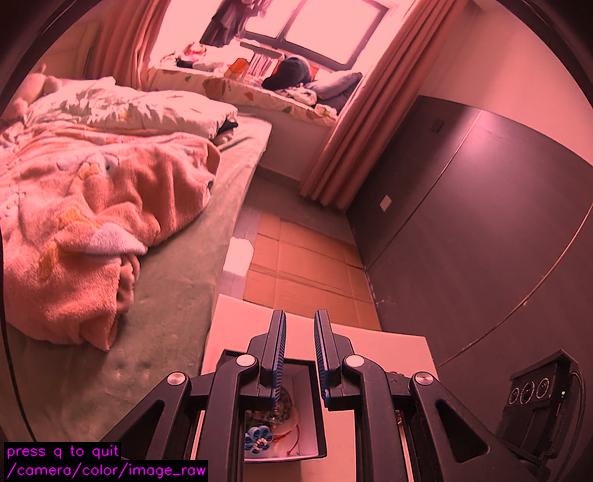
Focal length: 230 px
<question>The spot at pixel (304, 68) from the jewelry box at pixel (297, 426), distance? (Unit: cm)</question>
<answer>214.6</answer>
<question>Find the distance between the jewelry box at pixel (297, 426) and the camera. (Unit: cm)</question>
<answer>21.5</answer>
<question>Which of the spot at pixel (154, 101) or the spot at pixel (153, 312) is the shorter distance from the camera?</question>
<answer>spot at pixel (153, 312)</answer>
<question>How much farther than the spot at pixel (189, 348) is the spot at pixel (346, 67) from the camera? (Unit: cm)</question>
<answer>149.1</answer>
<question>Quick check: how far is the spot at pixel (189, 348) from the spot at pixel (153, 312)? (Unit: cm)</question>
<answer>6.7</answer>
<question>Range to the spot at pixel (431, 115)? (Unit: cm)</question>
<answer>105.6</answer>
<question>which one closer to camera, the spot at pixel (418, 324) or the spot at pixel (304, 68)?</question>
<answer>spot at pixel (418, 324)</answer>
